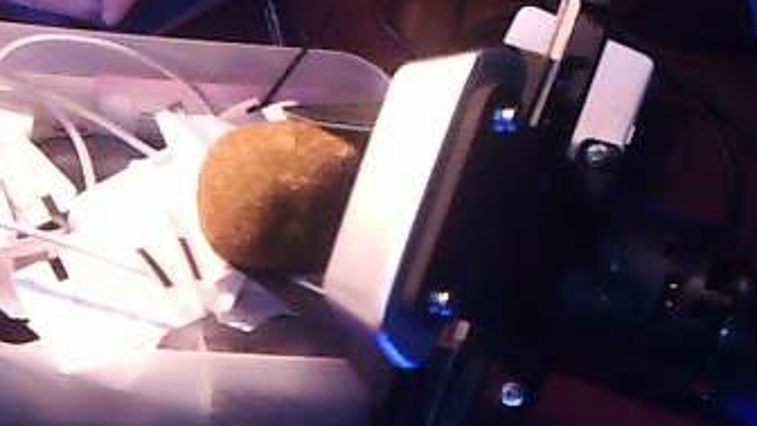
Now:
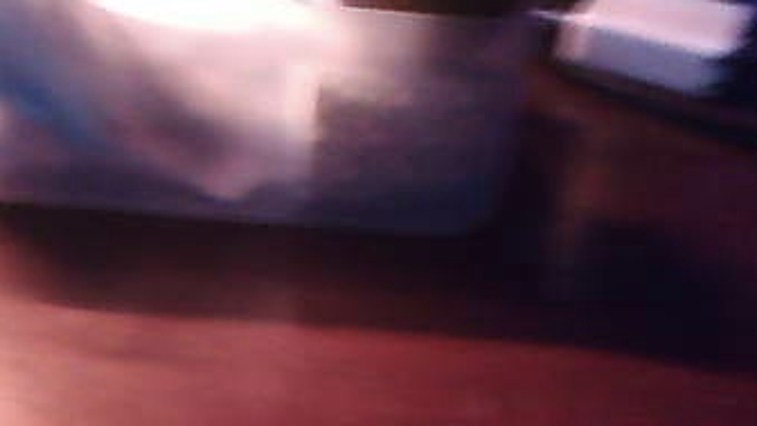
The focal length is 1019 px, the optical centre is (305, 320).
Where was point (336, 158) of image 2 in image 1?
[231, 419]
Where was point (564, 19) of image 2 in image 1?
hidden
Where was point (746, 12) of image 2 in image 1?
[645, 76]
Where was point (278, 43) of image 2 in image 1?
[179, 365]
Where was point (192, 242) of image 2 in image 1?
out of view
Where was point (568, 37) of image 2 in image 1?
hidden
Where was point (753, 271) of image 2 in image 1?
out of view
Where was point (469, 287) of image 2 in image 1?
out of view
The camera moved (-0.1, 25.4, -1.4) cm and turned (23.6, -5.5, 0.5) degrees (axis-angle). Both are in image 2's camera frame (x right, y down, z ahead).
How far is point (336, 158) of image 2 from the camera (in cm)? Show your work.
Match in image 1: (231, 419)
Lens distortion: small
Corrected for the turn = (231, 419) rotated by (-23.6, 5.5, -0.5) degrees = (330, 888)
Shift in y = 888 − 158 = 730 px
Pixels from centre = 888 − 320 = 568 px
Depth = (focal length × move down − pixels from centre × move ahead) / shift = (1019 × 25.4 − 568 × (-1.4)) / 730 = (25882.6 − (-795.2)) / 730 = 26677.8 / 730 = 36.5 cm
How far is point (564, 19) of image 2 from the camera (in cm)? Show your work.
Match in image 1: hidden, so can't triangulate
Depth ≈ 55.0 cm
